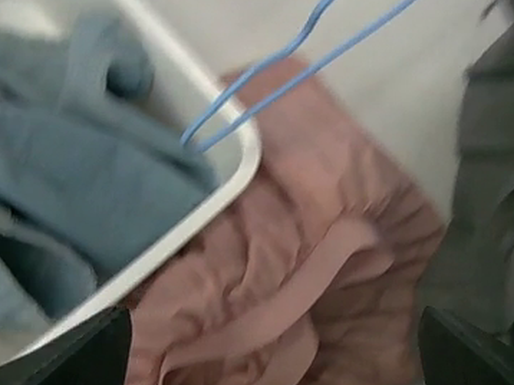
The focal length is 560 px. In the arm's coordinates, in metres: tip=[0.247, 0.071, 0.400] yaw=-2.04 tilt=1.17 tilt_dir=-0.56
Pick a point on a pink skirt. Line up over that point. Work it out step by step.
Pink skirt: at (260, 382)
Spot straight below the gripper: (199, 383)
Gap right in the picture ≈ 0.047 m
Gap up in the picture ≈ 0.000 m
Picture right, in the arm's axes = (cos(yaw), sin(yaw)) = (cos(-2.04), sin(-2.04)) = (-0.452, -0.892)
Picture up, in the arm's axes = (-sin(yaw), cos(yaw)) = (0.892, -0.452)
Move = gap right × picture right + gap up × picture up = 0.047 × (-0.452, -0.892) + 0.000 × (0.892, -0.452) = (-0.021, -0.042) m
New position = tip + move = (0.247, 0.071) + (-0.021, -0.042) = (0.226, 0.029) m
Distance to move = √((-0.021)² + (-0.042)²) = 0.047 m
Lined up already (within 0.02 m)? 0.047 ≥ 0.02, so no
